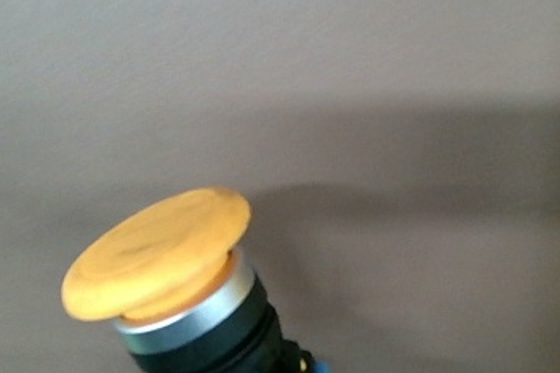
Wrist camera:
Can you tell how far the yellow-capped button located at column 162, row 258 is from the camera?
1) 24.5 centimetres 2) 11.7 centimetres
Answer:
2
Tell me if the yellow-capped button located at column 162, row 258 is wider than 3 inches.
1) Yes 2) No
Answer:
2
